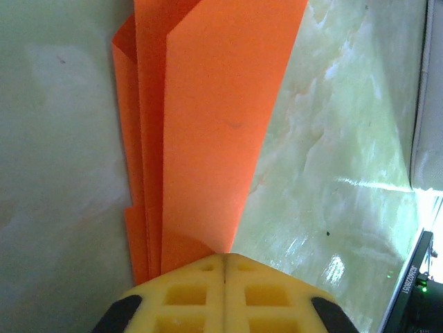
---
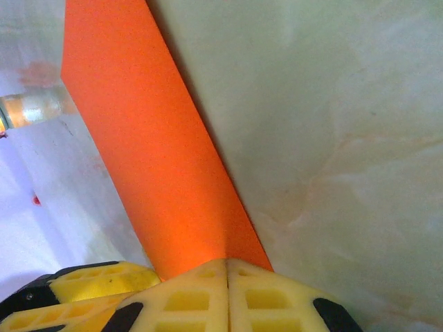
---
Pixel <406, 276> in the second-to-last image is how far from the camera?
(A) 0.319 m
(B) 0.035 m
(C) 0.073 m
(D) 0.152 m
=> A
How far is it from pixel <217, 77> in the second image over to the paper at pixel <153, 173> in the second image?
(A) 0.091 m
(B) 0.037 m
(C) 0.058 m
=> C
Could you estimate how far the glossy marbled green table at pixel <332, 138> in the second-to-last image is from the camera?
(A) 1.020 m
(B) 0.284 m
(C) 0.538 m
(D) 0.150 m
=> D
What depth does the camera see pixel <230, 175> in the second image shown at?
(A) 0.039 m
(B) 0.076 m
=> B
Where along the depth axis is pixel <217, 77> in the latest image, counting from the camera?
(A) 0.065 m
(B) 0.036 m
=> A
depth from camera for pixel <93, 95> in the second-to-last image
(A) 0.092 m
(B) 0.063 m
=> B
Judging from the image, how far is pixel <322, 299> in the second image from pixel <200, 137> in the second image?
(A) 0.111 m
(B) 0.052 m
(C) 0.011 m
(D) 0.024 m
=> B
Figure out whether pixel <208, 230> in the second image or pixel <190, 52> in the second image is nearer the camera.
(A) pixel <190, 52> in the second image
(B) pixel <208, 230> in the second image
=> A
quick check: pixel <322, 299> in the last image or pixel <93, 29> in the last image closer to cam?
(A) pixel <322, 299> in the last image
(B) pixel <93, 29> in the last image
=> A
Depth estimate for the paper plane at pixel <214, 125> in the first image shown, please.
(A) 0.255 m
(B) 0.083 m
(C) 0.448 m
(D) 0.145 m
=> B
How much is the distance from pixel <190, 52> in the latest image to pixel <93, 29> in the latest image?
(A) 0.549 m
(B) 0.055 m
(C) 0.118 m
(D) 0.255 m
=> B
